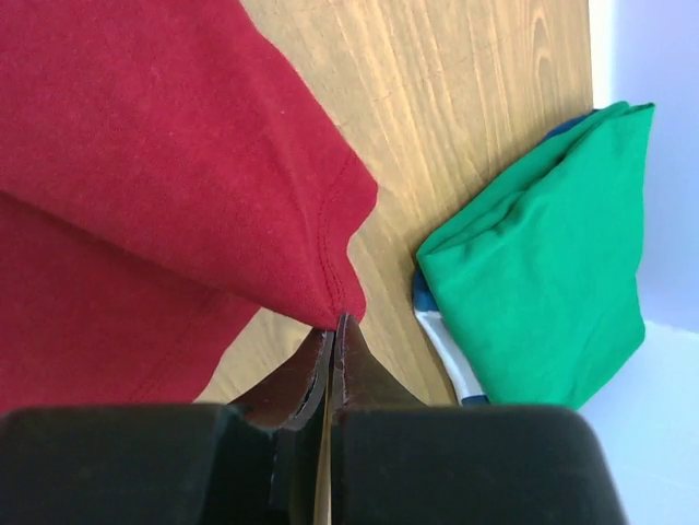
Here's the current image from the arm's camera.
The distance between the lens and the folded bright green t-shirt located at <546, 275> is 25.9 cm.
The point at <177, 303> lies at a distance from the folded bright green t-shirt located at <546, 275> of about 20.6 cm.
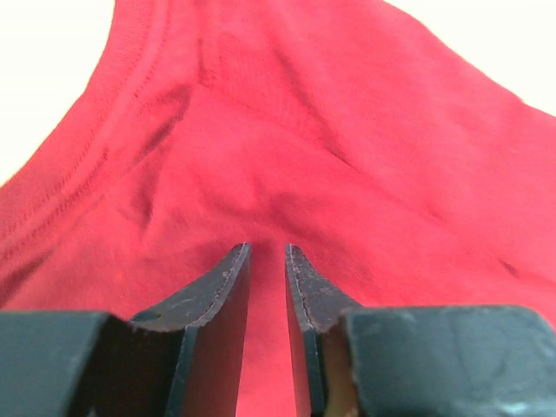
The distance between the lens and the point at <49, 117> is 15.4 cm.
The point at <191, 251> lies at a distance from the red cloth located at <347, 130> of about 9.4 cm.
